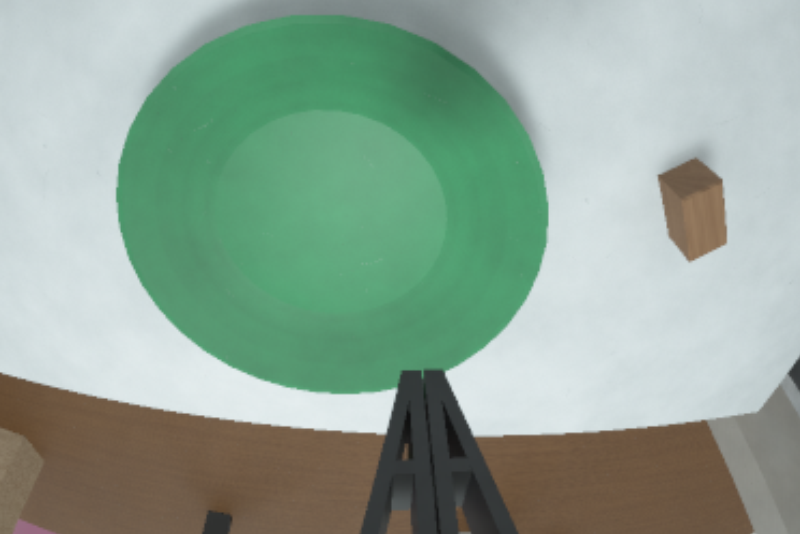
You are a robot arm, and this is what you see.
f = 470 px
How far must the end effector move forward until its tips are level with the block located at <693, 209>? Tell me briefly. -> 80 mm forward.
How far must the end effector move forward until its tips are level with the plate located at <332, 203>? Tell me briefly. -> 106 mm forward.
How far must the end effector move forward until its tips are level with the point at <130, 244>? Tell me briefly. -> 89 mm forward.
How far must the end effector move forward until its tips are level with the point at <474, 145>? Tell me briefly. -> 94 mm forward.
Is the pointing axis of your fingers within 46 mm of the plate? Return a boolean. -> true
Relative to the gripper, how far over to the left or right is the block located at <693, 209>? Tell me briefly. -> Should be 128 mm to the right.
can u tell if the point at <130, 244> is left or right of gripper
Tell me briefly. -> Looks like left.
